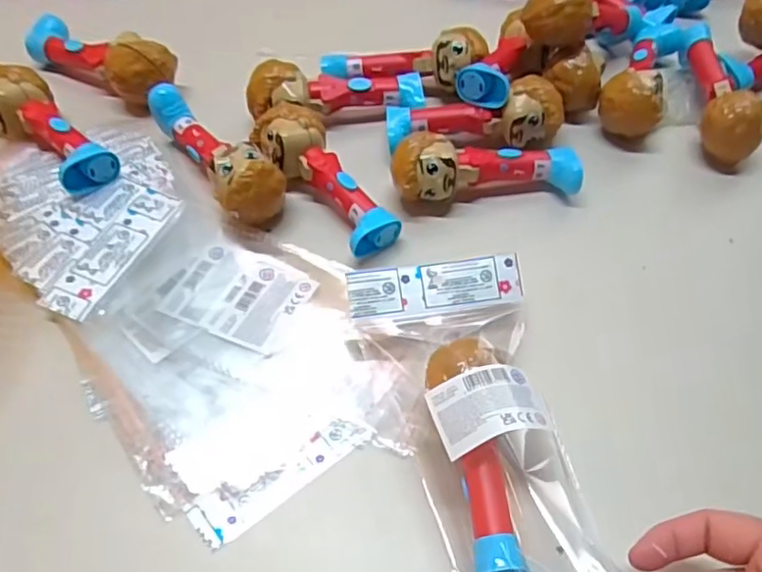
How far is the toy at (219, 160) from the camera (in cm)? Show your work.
Endpoints: (148, 92), (280, 216)
True size ≈ 12.0 cm
Size in pixels = √((280 - 148)² + (216 - 92)²) = 181 px
Focal length ≈ 620 px
Distance from the camera = focal length × true size / size in pixels = 620 × 12.0 / 181 = 41.1 cm
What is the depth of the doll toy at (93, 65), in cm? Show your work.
Endpoints: (41, 15), (172, 83)
True size ≈ 11.0 cm
Size in pixels = √((172 - 41)² + (83 - 15)²) = 148 px
Distance from the camera = focal length × true size / size in pixels = 620 × 11.0 / 148 = 46.1 cm
